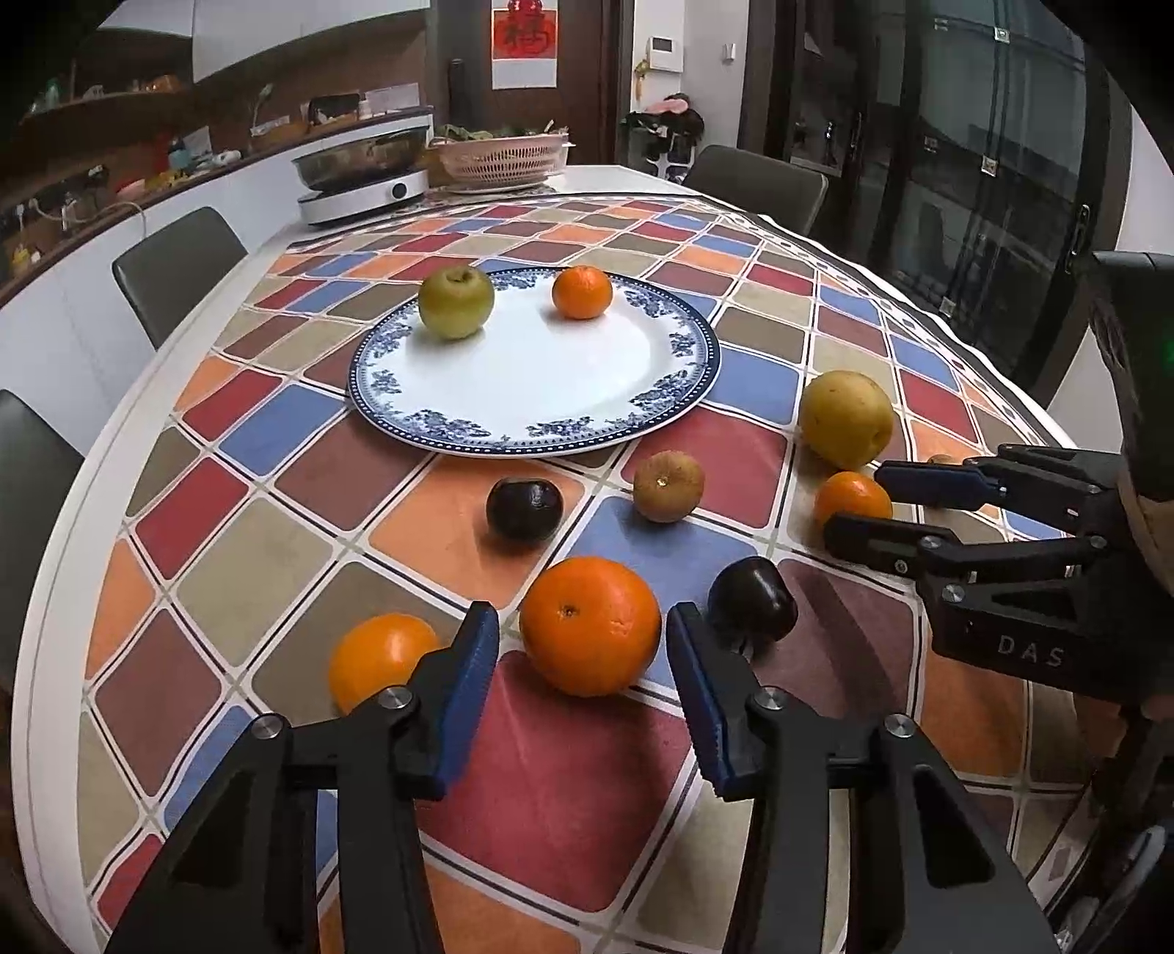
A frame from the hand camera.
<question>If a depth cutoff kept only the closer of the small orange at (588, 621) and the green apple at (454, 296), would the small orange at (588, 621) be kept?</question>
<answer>Yes</answer>
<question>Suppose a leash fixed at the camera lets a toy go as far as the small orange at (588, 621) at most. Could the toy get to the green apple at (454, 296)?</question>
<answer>No</answer>
